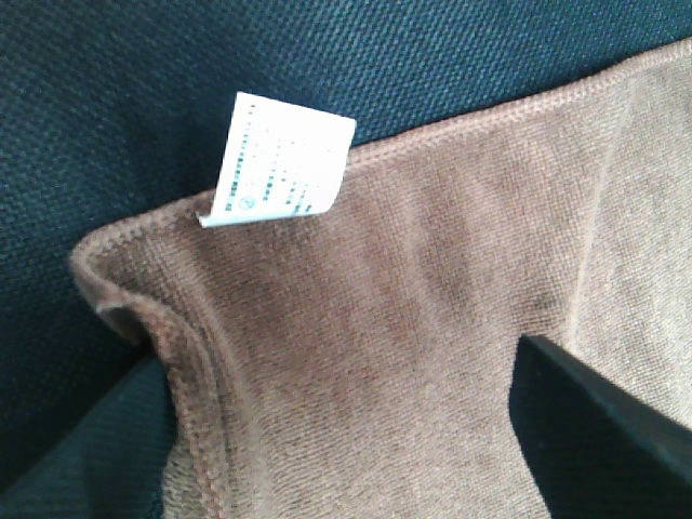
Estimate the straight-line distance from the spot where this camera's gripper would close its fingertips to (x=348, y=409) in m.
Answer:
0.013

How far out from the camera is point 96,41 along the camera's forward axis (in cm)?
10.7

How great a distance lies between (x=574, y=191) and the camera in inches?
5.79

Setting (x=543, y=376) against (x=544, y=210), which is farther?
(x=544, y=210)

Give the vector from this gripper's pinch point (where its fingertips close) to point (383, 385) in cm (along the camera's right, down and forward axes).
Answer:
(1.0, 0.5, 1.1)

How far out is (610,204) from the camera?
0.155 metres

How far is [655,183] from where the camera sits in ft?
0.528

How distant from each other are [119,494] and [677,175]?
169 millimetres

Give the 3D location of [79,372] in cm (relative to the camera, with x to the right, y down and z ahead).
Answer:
(-5.4, 2.8, 11.0)

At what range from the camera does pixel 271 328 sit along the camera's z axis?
4.79 inches

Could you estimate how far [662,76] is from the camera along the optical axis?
15.9 centimetres

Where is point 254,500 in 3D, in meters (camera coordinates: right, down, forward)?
(-0.020, 0.058, 0.119)

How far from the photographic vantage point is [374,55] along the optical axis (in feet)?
0.417

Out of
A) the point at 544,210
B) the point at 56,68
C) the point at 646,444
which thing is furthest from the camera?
the point at 544,210

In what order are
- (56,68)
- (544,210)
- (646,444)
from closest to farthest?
1. (646,444)
2. (56,68)
3. (544,210)

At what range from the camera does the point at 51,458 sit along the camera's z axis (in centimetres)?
7.2

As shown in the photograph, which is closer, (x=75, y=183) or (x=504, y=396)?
(x=75, y=183)

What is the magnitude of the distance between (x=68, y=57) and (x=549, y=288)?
0.414ft

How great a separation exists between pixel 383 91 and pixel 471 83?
2.5 cm

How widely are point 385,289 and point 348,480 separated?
4.7cm

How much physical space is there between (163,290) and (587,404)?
0.082 meters

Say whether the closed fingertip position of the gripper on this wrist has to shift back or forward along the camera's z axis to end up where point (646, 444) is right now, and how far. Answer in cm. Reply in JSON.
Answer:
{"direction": "back", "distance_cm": 4.4}

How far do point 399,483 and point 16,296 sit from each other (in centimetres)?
9.7

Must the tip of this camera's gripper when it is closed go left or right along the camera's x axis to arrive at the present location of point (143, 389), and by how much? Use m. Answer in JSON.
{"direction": "left", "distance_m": 0.037}

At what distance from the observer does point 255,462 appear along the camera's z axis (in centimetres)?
12.0

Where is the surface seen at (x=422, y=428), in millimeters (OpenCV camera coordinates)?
(20, 49, 136)

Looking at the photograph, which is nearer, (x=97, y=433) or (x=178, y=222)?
(x=97, y=433)
